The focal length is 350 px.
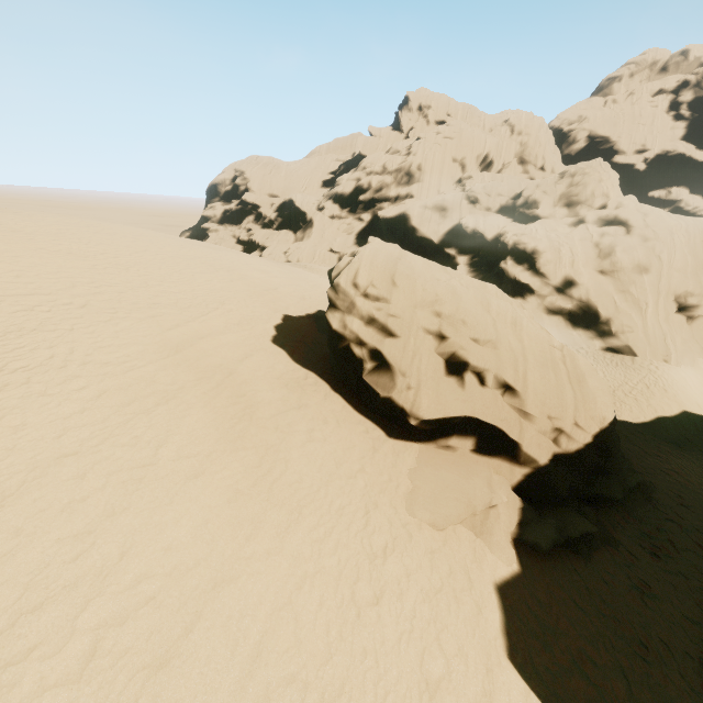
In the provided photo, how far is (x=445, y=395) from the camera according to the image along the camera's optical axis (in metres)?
8.98

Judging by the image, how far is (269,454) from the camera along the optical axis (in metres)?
7.29

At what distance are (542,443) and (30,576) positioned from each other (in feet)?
32.3

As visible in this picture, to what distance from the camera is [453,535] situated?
7082mm

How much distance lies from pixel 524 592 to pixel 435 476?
2.65 metres

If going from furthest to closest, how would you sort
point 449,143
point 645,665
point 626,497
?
point 449,143 > point 626,497 > point 645,665

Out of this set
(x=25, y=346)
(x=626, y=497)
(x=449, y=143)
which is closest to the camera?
(x=25, y=346)

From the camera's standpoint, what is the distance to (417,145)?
46.0m

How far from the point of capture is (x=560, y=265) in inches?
1030

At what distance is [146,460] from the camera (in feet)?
19.9

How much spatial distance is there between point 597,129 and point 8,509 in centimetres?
8356

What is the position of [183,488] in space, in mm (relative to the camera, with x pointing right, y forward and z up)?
(-2792, 5859, -2280)

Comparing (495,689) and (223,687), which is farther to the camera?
(495,689)

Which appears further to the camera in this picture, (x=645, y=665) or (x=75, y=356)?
(x=75, y=356)

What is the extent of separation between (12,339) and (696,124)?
91218 mm

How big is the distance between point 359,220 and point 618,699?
48.9 metres

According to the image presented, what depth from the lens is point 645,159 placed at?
197 feet

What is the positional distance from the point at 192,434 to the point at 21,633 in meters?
3.48

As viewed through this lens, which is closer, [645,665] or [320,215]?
[645,665]

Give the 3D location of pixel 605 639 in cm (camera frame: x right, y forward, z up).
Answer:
(451, 624, -512)

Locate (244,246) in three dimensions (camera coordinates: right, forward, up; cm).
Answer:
(-1752, 5750, 1716)

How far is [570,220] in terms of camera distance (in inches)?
1203

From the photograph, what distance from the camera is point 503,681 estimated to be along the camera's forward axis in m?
5.05
